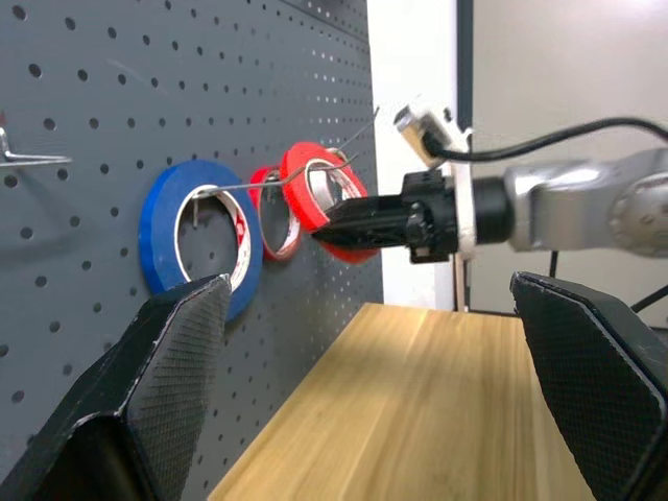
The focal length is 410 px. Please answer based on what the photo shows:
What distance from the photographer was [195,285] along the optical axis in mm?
91

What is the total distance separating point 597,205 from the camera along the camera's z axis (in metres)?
0.258

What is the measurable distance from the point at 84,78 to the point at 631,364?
0.896ft

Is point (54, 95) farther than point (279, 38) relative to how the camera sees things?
No

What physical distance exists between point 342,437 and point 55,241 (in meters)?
0.283

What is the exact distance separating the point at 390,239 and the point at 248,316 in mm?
153

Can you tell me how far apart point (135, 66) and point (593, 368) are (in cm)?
28.4

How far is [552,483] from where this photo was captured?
0.315 metres

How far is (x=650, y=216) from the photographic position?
0.240m

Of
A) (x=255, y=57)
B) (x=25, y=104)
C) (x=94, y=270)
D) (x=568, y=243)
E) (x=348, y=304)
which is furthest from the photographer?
(x=348, y=304)

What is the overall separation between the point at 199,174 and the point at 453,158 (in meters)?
0.174

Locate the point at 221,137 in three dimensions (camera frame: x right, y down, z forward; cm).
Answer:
(-9.0, -9.3, 33.1)

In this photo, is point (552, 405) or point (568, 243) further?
point (568, 243)

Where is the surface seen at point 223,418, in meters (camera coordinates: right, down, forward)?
(-0.093, 0.140, 0.346)

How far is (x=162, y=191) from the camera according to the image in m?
0.262

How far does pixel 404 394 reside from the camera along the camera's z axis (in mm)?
429

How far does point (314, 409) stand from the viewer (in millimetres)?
412

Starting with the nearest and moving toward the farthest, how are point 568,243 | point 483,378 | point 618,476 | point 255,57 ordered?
1. point 618,476
2. point 568,243
3. point 255,57
4. point 483,378

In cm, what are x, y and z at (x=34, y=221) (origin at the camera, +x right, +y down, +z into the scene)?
(-15.0, -1.6, 20.5)

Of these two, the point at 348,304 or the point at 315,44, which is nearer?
the point at 315,44

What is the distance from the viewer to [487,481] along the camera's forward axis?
321 mm

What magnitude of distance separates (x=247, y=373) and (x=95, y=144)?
0.757 ft

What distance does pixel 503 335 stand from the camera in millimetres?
534
